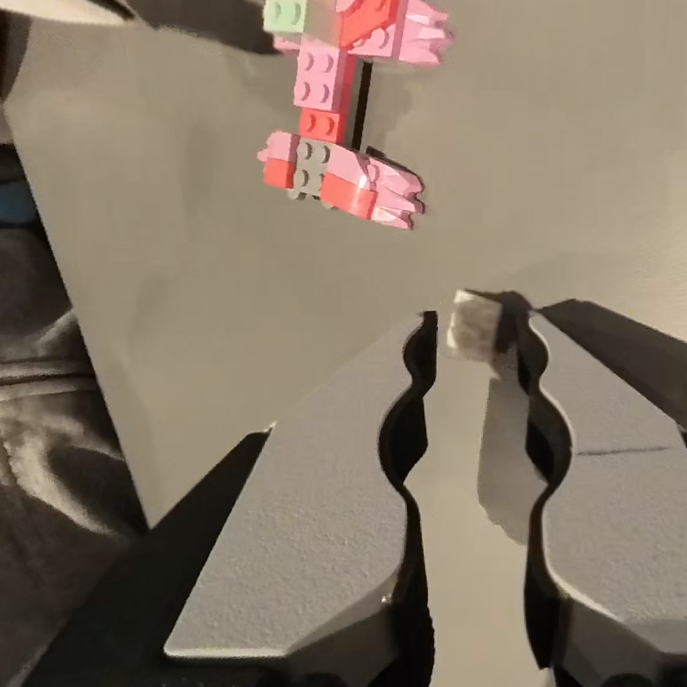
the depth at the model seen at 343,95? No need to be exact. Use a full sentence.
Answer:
Seen from the camera, the model seen at 343,95 lies at a depth of 18 cm.
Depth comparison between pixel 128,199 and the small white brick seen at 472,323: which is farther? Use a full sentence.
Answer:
Measured from the camera, the farther of pixel 128,199 and the small white brick seen at 472,323 is pixel 128,199.
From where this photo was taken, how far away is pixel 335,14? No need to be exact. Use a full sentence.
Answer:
Pixel 335,14 appears at a camera distance of 17 cm.
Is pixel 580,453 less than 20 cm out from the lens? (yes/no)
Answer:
yes
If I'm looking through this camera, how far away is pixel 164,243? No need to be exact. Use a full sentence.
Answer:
From the viewpoint of this photo, pixel 164,243 is 27 cm away.
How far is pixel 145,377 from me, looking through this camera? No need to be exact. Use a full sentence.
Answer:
The scene depth at pixel 145,377 is 29 cm.
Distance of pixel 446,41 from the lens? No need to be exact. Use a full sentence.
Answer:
The distance from the camera to pixel 446,41 is 16 cm.
